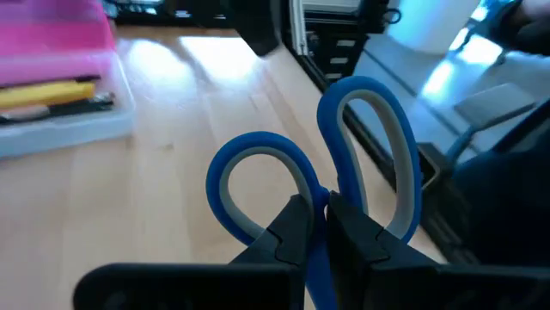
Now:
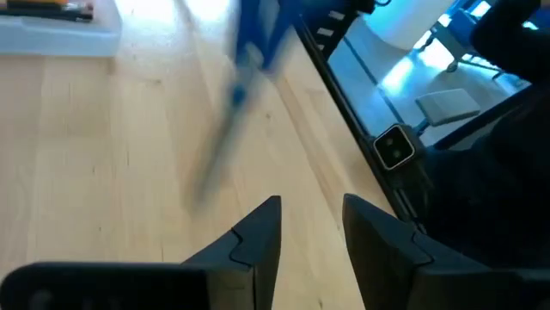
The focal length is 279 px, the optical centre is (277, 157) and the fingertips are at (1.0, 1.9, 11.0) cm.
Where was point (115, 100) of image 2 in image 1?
[133, 171]
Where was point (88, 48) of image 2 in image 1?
[110, 130]
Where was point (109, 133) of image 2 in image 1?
[127, 202]
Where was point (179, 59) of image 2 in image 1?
[189, 120]
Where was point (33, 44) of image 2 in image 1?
[64, 138]
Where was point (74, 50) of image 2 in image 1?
[97, 135]
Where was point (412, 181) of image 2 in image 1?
[446, 202]
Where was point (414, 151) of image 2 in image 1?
[439, 171]
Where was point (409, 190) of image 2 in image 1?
[446, 213]
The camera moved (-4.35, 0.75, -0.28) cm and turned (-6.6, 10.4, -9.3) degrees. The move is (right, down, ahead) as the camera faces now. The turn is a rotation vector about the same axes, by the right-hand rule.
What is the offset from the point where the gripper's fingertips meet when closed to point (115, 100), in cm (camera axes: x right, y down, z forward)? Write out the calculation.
In image 1: (133, 171)
Lens distortion: small
Corrected for the turn = (133, 171) rotated by (6.6, -10.4, 9.3) degrees = (63, 108)
Parallax in x = 63 − 115 = -52 px
Pixels from centre = 63 − 277 = -214 px
Depth = (focal length × move right − pixels from centre × move ahead) / parallax = (279 × (-4.35) − (-214) × (-0.28)) / (-52) = (-1213.65 − 59.92) / (-52) = -1273.57 / (-52) = 24.5 cm
Right of the camera ≈ -14.4 cm
Down from the camera ≈ -5.1 cm
Offset = (right, down, depth) − fingertips = (-14.4, -5.1, 24.5) − (1.0, 1.9, 11.0) = (-15.4, -7.0, 13.5) cm
Between the fingers? no
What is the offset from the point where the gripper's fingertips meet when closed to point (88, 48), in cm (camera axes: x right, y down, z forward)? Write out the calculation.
In image 1: (110, 130)
Lens distortion: small
Corrected for the turn = (110, 130) rotated by (6.6, -10.4, 9.3) degrees = (37, 55)
Parallax in x = 37 − 88 = -51 px
Pixels from centre = 37 − 277 = -240 px
Depth = (focal length × move right − pixels from centre × move ahead) / parallax = (279 × (-4.35) − (-240) × (-0.28)) / (-51) = (-1213.65 − 67.2) / (-51) = -1280.85 / (-51) = 25.1 cm
Right of the camera ≈ -17.2 cm
Down from the camera ≈ -10.0 cm
Offset = (right, down, depth) − fingertips = (-17.2, -10.0, 25.1) − (1.0, 1.9, 11.0) = (-18.2, -11.9, 14.1) cm
Between the fingers? no
